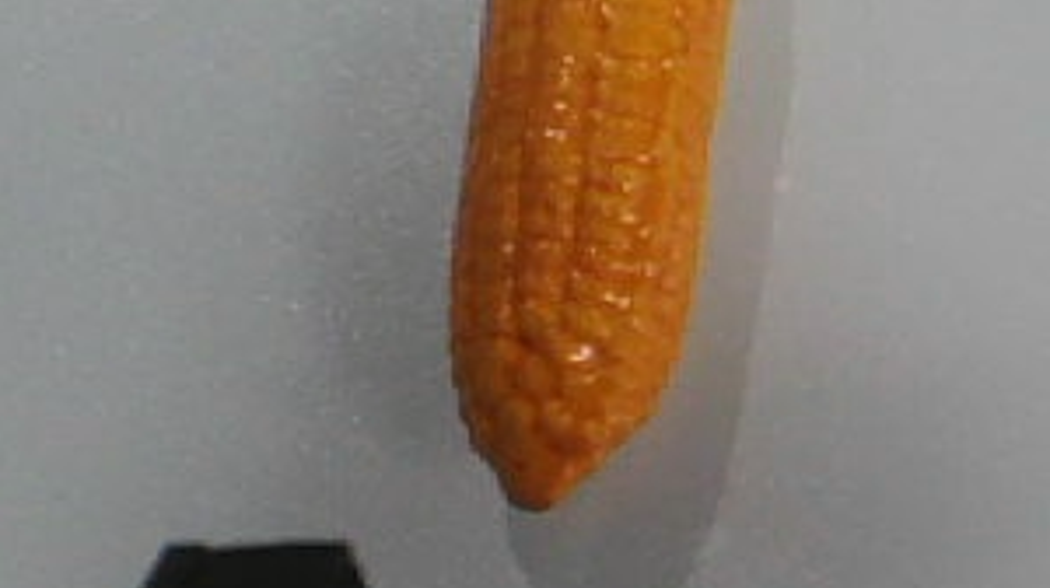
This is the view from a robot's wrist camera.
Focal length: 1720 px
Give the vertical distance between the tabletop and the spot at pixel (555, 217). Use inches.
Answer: Measured up from the tabletop, the spot at pixel (555, 217) is at 1.6 inches.
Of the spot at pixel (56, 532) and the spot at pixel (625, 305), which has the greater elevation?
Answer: Of the spot at pixel (56, 532) and the spot at pixel (625, 305), the spot at pixel (625, 305) is higher.
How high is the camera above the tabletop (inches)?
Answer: The camera is 11.3 inches above the tabletop.
